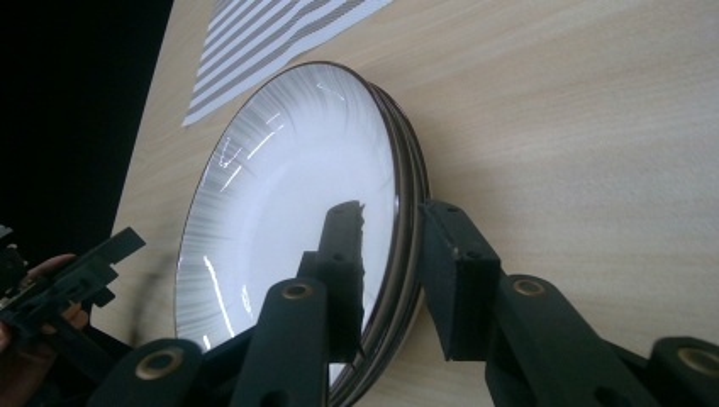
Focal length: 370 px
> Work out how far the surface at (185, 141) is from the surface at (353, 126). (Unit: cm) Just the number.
31.9
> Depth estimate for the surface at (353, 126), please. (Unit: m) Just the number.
0.204
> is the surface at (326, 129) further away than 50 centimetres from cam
Nope
